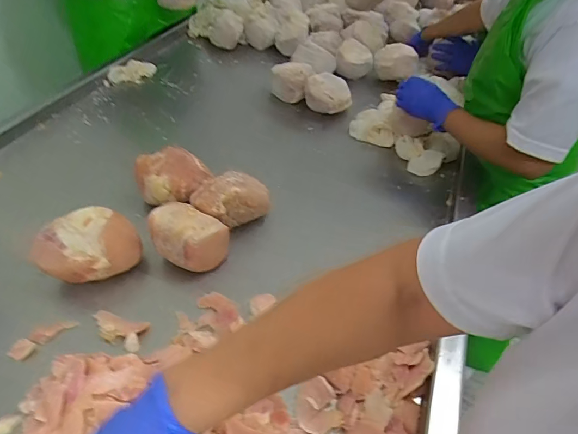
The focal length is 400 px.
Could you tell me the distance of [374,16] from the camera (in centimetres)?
149.7

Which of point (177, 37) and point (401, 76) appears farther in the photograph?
point (177, 37)

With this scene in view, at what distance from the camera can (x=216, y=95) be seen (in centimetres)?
116.4

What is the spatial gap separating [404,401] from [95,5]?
138.8 centimetres

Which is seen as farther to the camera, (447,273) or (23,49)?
(23,49)

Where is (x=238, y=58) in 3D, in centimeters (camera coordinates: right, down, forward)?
(-18.0, -56.6, 142.8)

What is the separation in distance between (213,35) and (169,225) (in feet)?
3.573

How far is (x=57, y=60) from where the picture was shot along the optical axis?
4.452 feet

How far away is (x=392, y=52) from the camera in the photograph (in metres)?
1.187

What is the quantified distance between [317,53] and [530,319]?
3.822 feet

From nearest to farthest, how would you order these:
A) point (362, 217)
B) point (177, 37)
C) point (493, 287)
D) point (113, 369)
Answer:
point (493, 287) → point (113, 369) → point (362, 217) → point (177, 37)

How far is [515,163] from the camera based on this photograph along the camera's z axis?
2.276 ft

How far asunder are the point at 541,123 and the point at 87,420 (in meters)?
0.764

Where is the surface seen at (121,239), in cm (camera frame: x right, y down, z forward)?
(-27.7, 3.6, 66.0)

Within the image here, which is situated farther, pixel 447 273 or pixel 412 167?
pixel 412 167

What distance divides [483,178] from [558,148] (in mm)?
188

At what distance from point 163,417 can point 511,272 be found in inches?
10.31

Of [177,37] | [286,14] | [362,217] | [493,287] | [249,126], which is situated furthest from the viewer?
[286,14]

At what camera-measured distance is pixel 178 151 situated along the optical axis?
79.4 centimetres

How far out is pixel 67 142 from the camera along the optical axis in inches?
37.90

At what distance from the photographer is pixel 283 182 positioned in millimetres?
1015

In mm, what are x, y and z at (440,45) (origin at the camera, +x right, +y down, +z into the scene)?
(442, -501, 1168)

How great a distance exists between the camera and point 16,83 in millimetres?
1312
